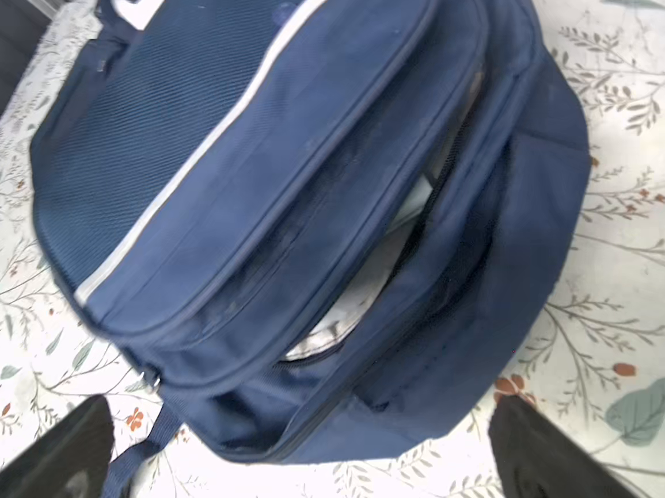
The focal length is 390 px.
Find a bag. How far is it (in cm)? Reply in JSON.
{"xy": [310, 144], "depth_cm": 16.0}
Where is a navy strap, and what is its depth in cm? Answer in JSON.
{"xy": [133, 458], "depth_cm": 26.6}
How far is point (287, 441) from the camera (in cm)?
17.4
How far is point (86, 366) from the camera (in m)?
0.33
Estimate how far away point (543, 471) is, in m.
0.08
